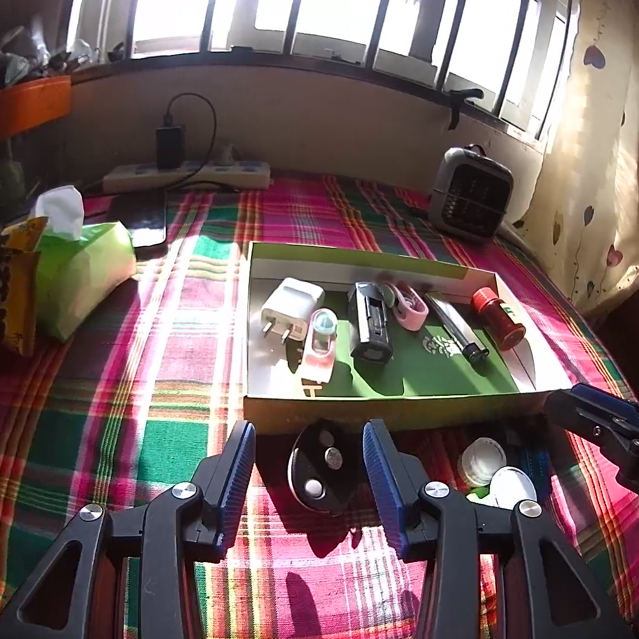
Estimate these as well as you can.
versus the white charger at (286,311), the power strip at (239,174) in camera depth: farther
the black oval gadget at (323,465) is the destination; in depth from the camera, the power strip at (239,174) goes closer
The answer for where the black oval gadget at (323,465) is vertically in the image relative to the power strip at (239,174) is down.
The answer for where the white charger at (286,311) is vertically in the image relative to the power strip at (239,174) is down.
